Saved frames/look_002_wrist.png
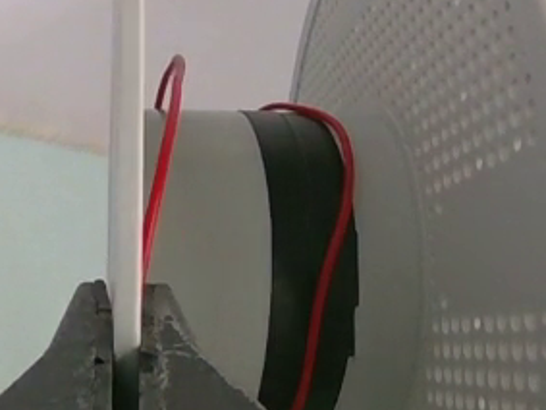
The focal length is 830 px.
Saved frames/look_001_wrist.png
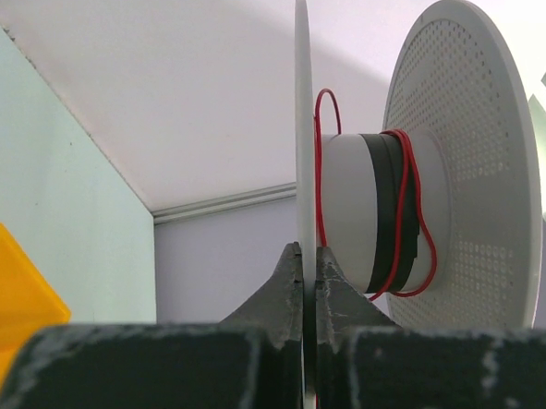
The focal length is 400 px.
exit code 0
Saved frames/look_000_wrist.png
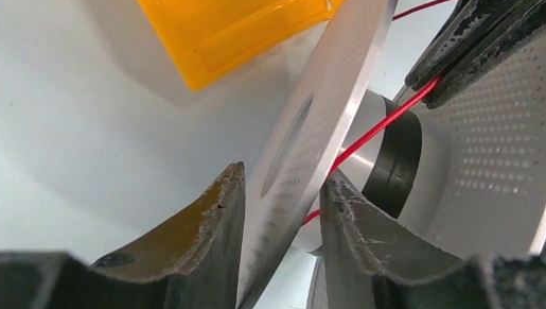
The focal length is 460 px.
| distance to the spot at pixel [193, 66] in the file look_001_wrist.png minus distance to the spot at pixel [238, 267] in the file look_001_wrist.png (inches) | -11.0 |
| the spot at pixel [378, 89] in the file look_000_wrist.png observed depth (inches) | 12.7 |
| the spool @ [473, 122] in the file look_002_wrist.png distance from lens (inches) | 5.9 |
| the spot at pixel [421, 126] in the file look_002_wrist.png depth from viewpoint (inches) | 6.7 |
